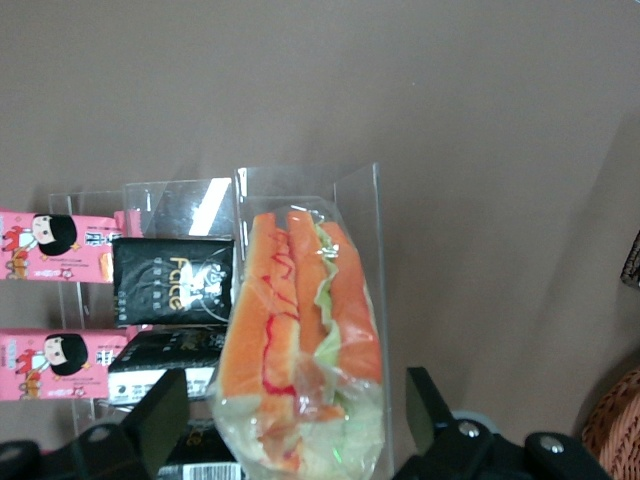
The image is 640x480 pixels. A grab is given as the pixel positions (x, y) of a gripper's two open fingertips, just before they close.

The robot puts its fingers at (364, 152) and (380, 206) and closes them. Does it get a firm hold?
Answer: No

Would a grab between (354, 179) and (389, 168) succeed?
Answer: Yes

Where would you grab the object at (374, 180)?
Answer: [[347, 187], [401, 183]]

